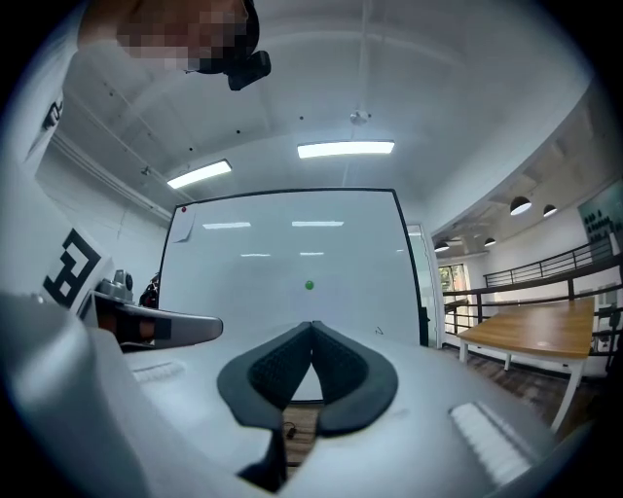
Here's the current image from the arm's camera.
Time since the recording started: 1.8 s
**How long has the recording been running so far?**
The recording has been running for 1.8 s.

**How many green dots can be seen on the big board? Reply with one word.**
One

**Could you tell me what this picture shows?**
It is a fisheye view past a dark gripper toward a whiteboard in a bright white room, with a wooden table and dark railings off to the right.

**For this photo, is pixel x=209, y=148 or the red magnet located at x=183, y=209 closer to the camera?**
red magnet located at x=183, y=209

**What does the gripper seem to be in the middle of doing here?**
It seems to be facing a whiteboard with its jaws closed and nothing visibly held in them.

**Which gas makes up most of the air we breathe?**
Nitrogen

